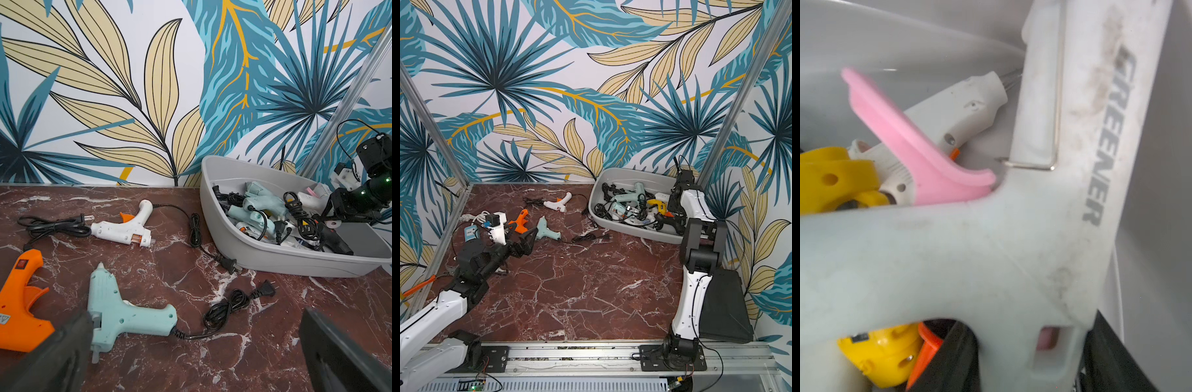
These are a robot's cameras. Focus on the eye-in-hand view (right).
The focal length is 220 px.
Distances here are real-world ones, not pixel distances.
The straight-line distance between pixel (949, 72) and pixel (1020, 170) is 0.11 m.
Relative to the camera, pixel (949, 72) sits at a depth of 0.15 m.
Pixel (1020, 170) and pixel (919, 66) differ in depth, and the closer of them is pixel (1020, 170).
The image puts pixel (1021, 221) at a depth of 0.07 m.
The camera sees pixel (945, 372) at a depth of 0.07 m.
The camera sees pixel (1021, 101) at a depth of 0.07 m.
